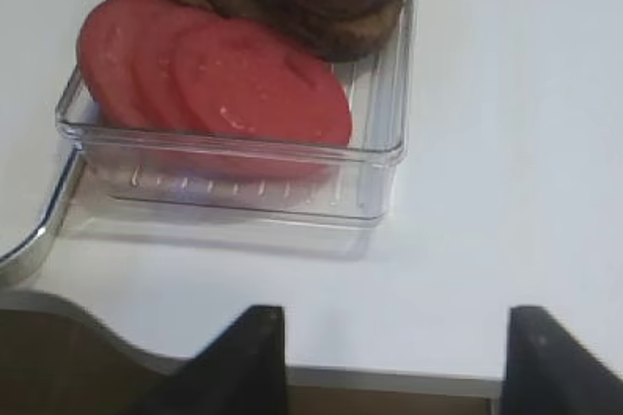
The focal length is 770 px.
Prompt: Is the red slice located at (115,24) within a radius of 50 cm around the gripper fingertips?
Response: yes

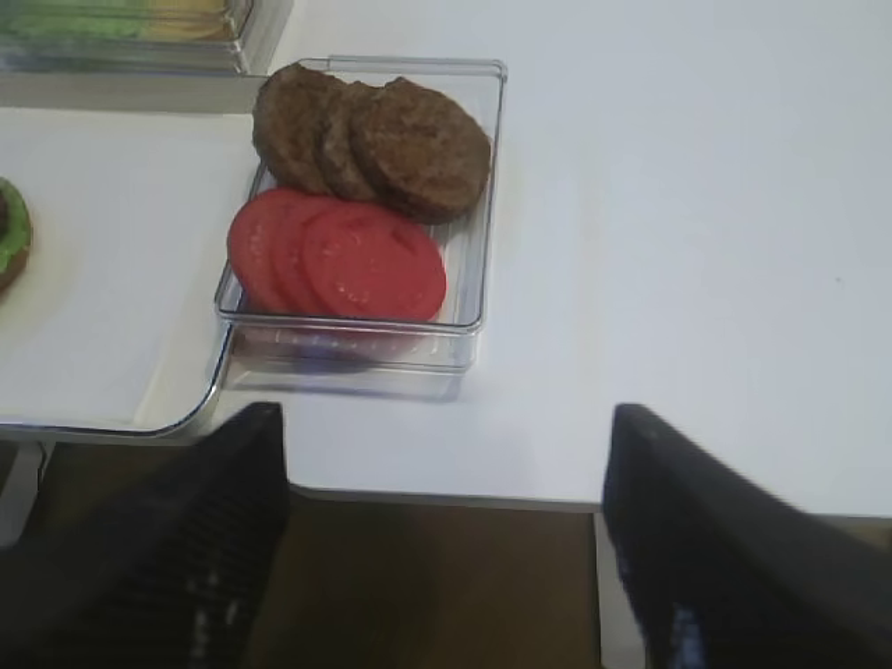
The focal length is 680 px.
Prompt: Is the red slice located at (372,265) within a radius of 10 cm around the gripper fingertips?
Response: no

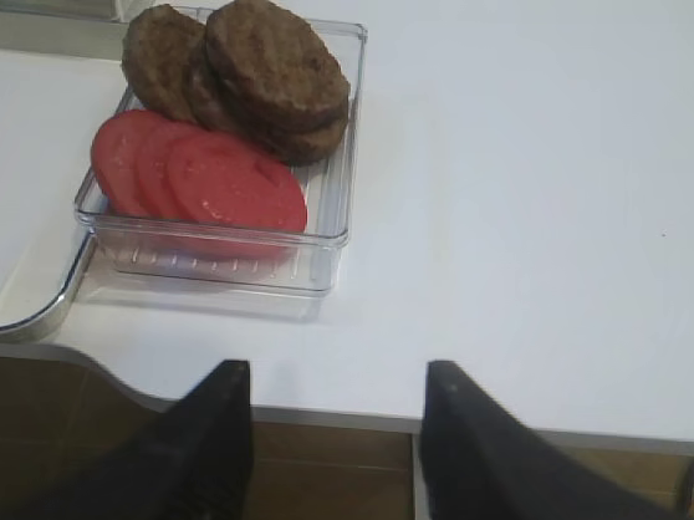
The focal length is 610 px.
Prompt: Is the brown patty located at (268,55) within a radius of 70 cm around the gripper fingertips?
Response: yes

